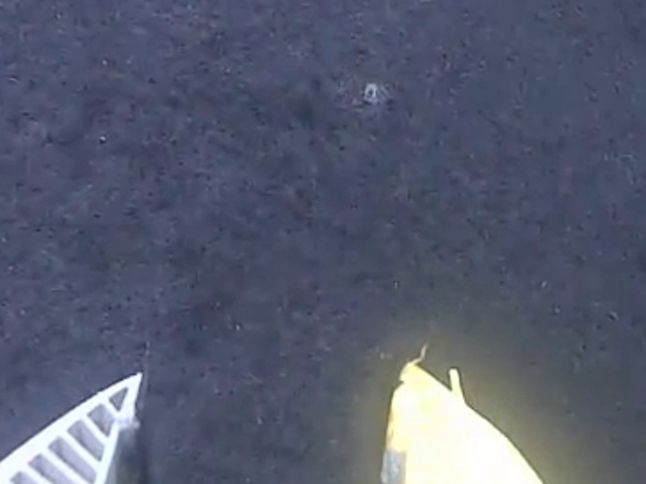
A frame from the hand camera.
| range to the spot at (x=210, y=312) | 0.195 metres |
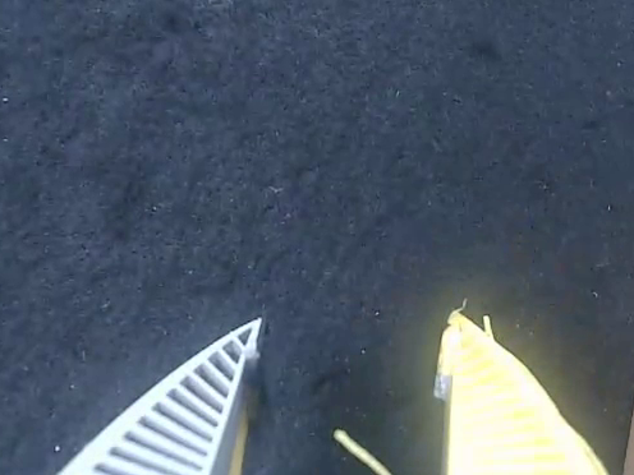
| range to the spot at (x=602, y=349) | 0.181 metres |
